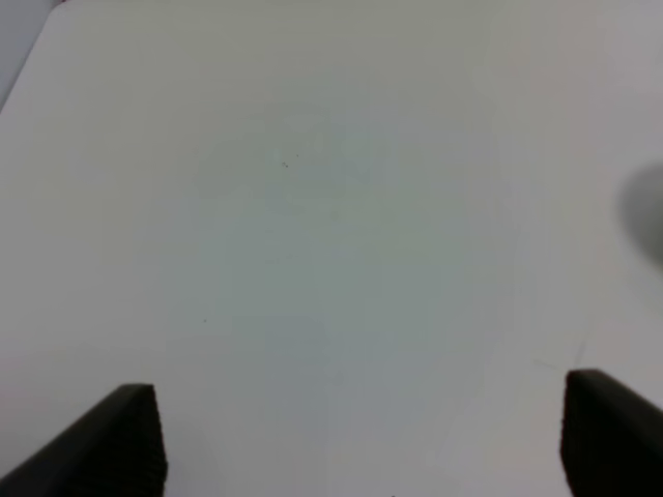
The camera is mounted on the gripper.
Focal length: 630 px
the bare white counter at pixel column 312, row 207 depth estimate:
41.0 cm.
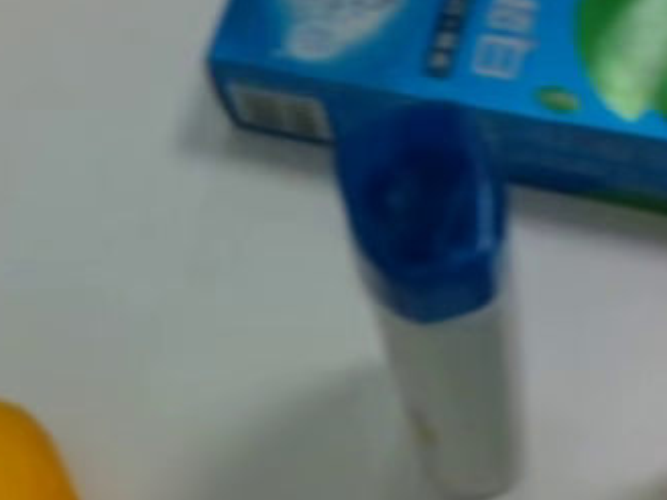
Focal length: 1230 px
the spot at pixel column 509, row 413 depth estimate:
36.4 cm.
